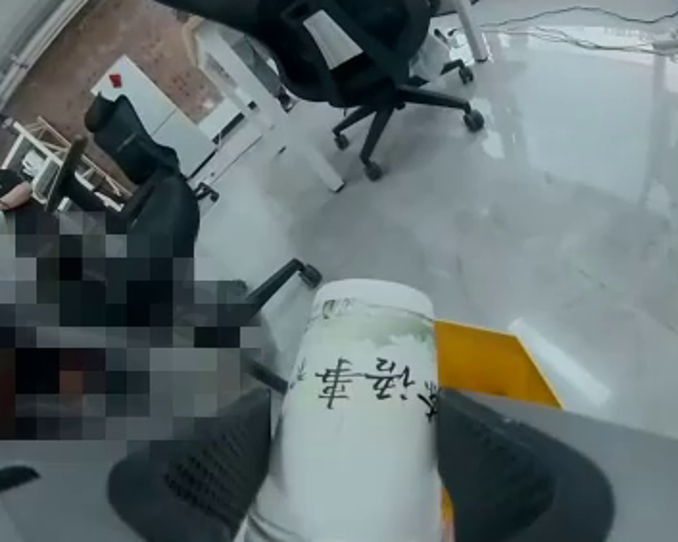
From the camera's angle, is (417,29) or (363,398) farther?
(417,29)

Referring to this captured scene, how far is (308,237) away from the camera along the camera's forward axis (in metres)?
1.036

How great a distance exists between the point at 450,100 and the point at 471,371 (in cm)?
85.9

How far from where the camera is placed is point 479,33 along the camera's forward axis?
0.930 m

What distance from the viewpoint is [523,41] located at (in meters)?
0.937

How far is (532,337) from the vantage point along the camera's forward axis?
46.0cm

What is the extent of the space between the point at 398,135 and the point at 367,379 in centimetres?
115.3

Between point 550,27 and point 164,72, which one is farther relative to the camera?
point 164,72

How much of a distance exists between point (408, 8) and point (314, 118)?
1299mm

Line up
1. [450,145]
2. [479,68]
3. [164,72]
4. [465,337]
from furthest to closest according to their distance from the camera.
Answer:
[164,72] > [479,68] > [450,145] > [465,337]

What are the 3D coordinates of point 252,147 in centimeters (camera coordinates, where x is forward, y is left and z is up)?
(223.2, 72.5, 102.1)

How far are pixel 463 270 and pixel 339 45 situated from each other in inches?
24.92

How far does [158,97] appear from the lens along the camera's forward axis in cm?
249.7

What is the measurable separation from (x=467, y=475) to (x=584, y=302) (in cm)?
54.0

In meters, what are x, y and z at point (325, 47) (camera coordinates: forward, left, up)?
(0.616, 0.039, 0.566)

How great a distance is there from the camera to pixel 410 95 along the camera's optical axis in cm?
91.7

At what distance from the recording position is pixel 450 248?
0.664 meters

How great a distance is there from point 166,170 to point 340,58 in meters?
1.639

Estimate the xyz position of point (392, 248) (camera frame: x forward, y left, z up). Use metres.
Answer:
(0.774, -0.146, 0.060)

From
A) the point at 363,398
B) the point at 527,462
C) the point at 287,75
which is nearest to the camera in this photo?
the point at 527,462

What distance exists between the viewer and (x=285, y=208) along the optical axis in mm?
1268

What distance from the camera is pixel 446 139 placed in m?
0.880

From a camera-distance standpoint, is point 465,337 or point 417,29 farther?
point 417,29
